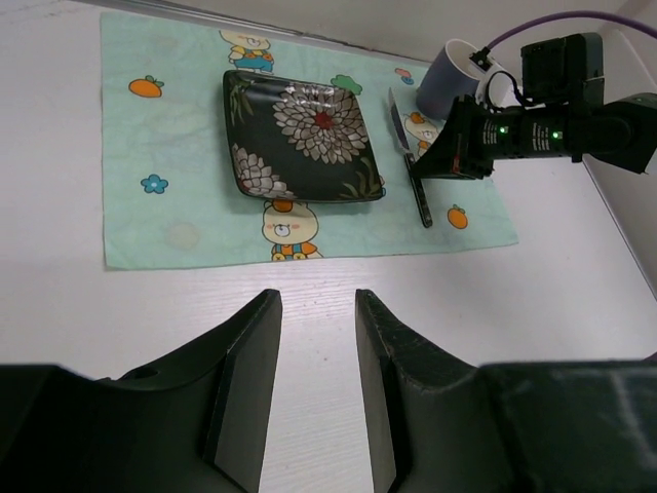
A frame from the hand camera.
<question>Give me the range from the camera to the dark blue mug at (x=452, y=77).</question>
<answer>Around 590 mm.</answer>
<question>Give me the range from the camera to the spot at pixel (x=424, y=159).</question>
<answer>Around 555 mm.</answer>
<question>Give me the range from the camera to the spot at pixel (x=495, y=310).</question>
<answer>Around 544 mm.</answer>
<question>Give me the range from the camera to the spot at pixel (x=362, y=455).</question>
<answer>Around 397 mm.</answer>
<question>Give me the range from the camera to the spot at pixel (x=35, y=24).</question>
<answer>Around 461 mm.</answer>
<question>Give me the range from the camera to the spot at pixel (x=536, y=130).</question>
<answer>Around 434 mm.</answer>
